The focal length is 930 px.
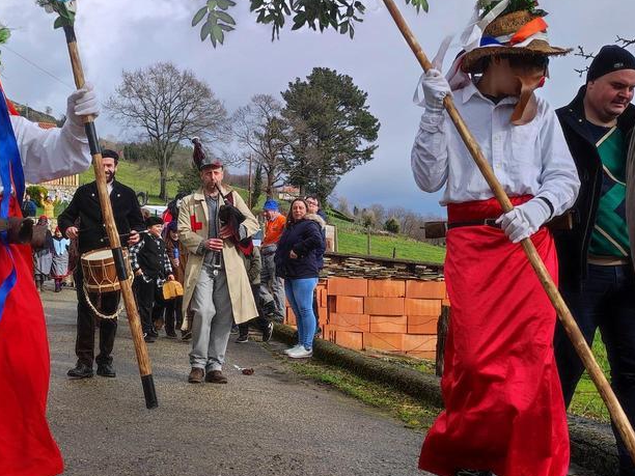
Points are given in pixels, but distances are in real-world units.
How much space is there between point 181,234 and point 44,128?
4.47 metres

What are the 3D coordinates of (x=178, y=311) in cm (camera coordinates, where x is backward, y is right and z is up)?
(-1559, -232, -124)

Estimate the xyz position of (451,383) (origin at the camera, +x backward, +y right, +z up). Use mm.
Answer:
(-4060, 558, -609)

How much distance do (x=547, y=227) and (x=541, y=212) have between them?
1.13 ft

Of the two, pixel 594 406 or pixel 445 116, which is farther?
pixel 594 406

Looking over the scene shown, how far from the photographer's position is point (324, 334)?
16.7m

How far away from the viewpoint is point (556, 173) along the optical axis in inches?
167

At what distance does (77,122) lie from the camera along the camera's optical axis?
169 inches

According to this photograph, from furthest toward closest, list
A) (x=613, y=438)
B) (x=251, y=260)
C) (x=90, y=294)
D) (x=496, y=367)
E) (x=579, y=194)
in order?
(x=251, y=260) > (x=90, y=294) > (x=613, y=438) > (x=579, y=194) > (x=496, y=367)

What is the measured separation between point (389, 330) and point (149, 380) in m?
13.7

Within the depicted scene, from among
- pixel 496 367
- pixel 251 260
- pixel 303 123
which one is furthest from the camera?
pixel 303 123

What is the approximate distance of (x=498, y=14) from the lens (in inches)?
168

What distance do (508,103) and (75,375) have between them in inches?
205

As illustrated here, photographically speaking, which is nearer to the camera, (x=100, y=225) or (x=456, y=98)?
(x=456, y=98)

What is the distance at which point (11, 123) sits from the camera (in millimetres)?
4306

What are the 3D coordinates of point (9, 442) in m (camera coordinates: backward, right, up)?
(-3.89, -1.30, -0.87)

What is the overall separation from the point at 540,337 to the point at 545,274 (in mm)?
287

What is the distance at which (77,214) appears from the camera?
8905 mm

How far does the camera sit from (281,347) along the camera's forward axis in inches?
511

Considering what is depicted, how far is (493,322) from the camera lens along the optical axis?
3972 mm

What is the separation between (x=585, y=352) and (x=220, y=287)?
5.49 metres

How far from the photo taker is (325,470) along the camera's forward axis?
16.0 ft
